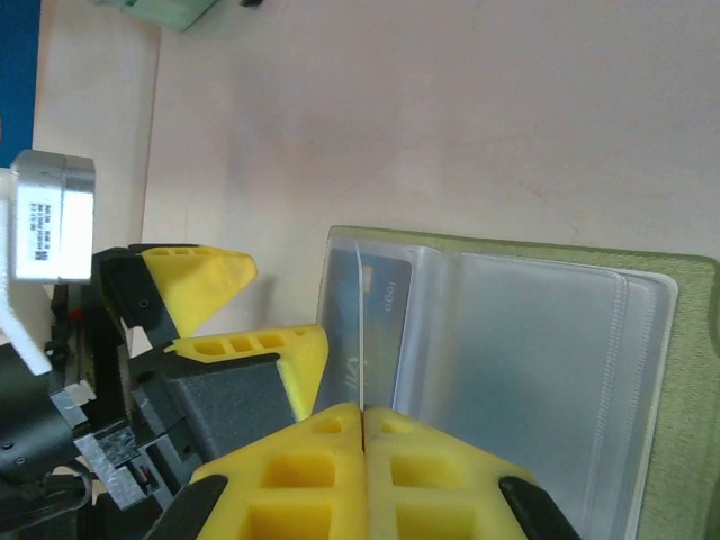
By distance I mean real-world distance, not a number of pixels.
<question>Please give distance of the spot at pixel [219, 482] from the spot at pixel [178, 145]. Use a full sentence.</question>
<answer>The spot at pixel [219, 482] and the spot at pixel [178, 145] sit about 48.4 cm from each other.</answer>
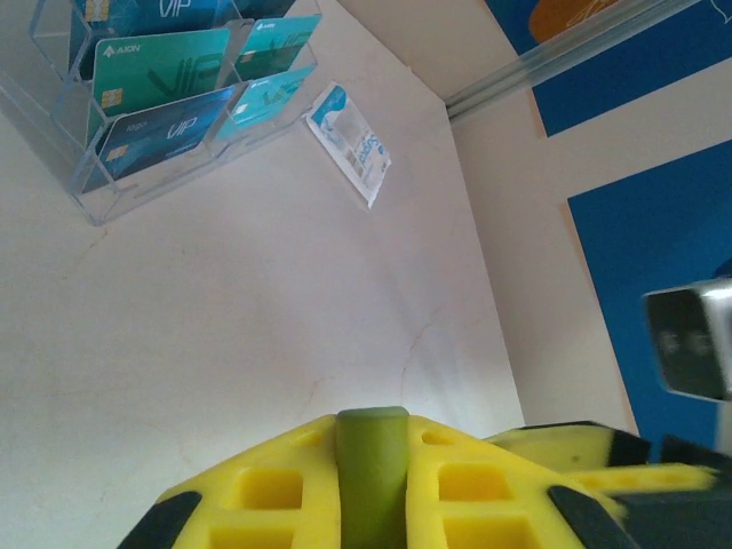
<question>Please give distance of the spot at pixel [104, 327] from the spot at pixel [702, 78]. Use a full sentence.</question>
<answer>The spot at pixel [104, 327] and the spot at pixel [702, 78] sit about 79.2 cm from each other.</answer>
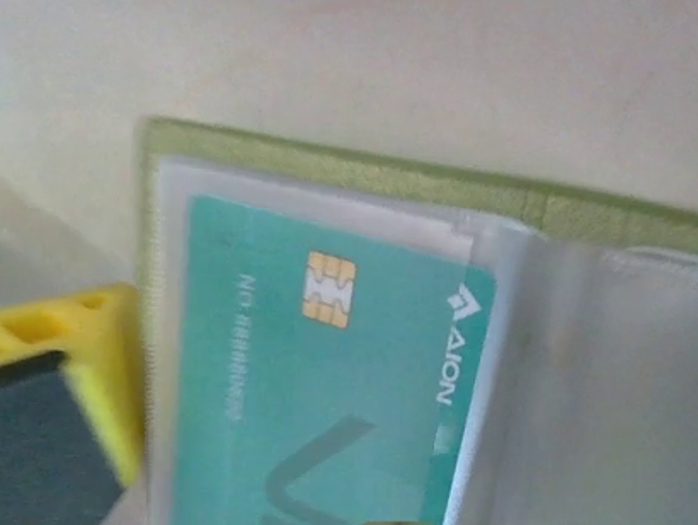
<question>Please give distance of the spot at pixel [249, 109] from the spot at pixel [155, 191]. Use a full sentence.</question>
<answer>The spot at pixel [249, 109] and the spot at pixel [155, 191] sit about 3.4 cm from each other.</answer>
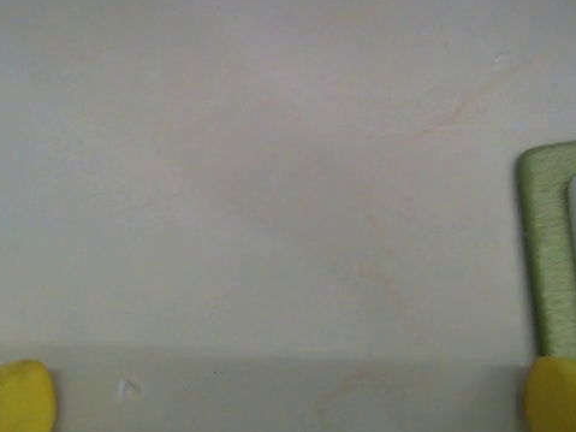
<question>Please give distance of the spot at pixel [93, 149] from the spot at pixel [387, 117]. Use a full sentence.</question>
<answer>The spot at pixel [93, 149] and the spot at pixel [387, 117] sit about 6.0 cm from each other.</answer>
